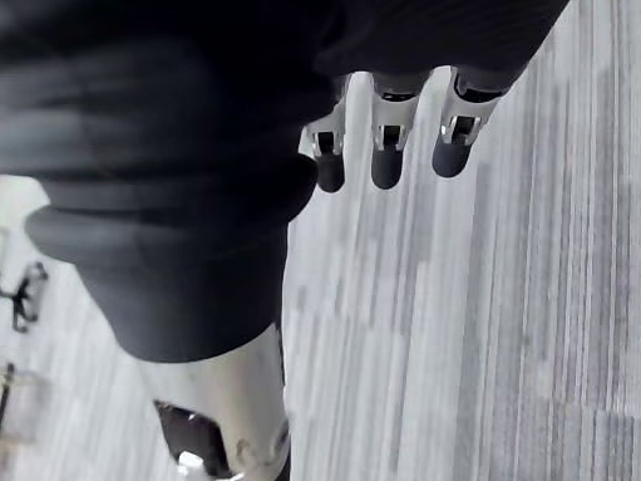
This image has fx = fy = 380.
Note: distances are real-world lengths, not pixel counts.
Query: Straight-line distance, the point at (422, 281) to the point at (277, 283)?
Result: That's roughly 60.3 cm.
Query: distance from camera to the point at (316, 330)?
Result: Looks like 79.8 cm.
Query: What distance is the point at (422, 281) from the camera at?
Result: Its depth is about 63.9 cm.
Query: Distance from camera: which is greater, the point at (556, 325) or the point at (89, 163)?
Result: The point at (556, 325) is the farther one.
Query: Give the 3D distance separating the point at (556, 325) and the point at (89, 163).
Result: About 55.4 cm apart.
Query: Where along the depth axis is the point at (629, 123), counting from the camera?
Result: The depth is 48.3 cm.
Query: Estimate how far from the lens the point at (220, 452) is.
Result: 6.4 cm, roughly.
